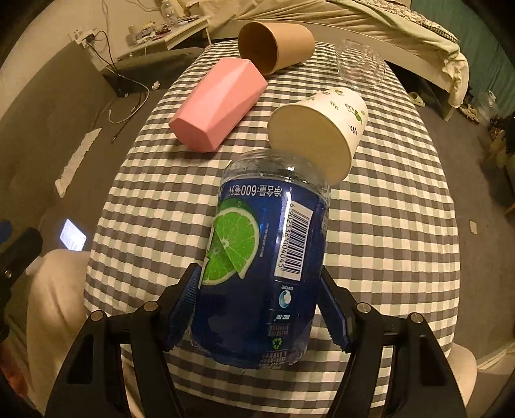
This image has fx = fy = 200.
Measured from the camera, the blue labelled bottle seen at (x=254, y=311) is 2.9 in away.
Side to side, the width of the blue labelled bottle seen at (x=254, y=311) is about 2.3 in.
